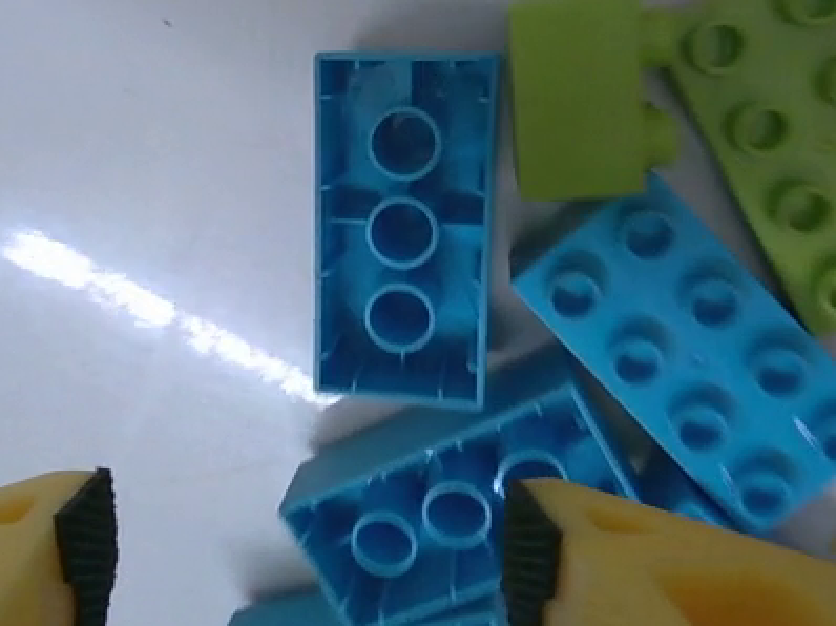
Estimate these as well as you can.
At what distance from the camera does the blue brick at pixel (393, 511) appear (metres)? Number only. 0.161
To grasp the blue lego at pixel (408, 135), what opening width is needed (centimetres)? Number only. 3.0
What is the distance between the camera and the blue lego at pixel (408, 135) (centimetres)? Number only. 14.8
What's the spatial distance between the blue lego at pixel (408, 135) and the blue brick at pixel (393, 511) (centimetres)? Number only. 7.3
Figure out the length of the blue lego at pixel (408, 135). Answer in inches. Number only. 2.4
